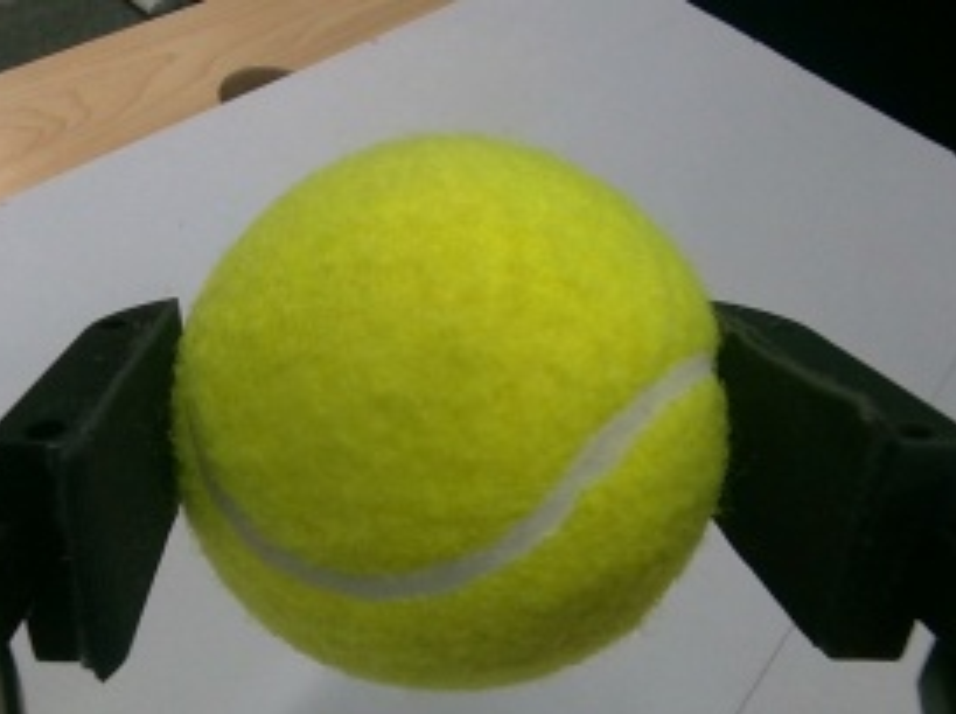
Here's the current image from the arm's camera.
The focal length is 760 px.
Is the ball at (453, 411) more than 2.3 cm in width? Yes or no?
Yes.
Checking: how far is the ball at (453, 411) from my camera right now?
Approx. 6.1 cm.
